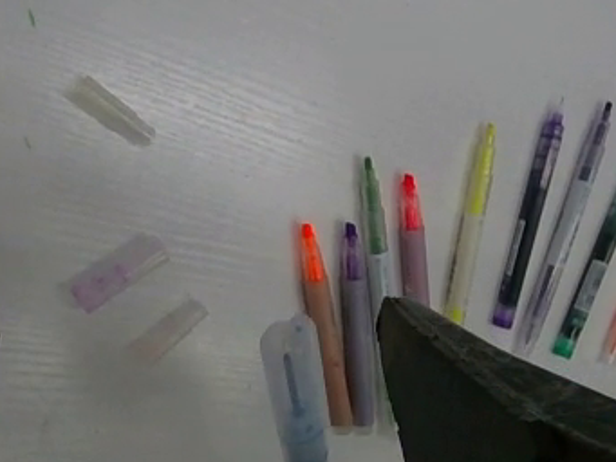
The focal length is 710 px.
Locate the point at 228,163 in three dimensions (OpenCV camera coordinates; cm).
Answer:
(-3.3, -2.8, 28.7)

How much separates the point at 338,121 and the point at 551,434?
0.794 ft

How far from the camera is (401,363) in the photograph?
13.7 cm

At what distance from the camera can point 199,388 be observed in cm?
29.9

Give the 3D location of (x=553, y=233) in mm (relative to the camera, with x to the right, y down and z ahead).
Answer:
(131, 2, 402)

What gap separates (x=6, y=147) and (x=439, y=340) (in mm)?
181

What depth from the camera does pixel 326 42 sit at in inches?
11.84

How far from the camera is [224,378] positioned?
30.5 cm

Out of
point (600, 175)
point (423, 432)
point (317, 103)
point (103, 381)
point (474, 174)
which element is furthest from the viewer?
point (600, 175)

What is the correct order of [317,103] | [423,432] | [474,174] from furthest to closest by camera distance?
[474,174], [317,103], [423,432]

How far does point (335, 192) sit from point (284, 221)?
0.028 m

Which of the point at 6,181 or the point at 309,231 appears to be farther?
the point at 309,231

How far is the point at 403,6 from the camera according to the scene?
31.9 cm

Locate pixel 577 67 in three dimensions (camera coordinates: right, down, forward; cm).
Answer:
(13.8, -8.5, 38.6)

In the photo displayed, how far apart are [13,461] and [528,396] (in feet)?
0.749

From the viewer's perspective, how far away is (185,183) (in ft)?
0.911

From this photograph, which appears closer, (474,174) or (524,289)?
(474,174)

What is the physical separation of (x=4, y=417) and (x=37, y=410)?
0.49 inches

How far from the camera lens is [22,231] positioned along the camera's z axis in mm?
246

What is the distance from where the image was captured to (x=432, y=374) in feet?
0.388

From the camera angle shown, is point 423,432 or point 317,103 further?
point 317,103

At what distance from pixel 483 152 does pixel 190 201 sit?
6.10 inches

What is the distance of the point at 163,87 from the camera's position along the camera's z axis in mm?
266
